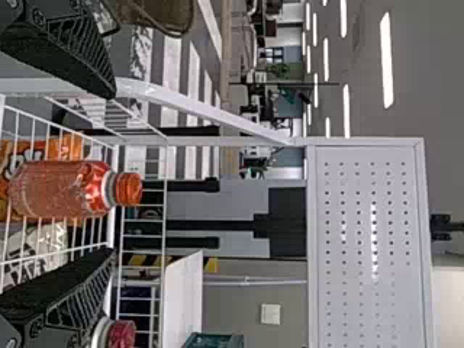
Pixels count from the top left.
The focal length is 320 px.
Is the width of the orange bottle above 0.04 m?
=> yes
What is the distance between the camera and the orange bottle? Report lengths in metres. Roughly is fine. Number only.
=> 0.33
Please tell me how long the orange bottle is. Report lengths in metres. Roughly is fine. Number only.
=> 0.14
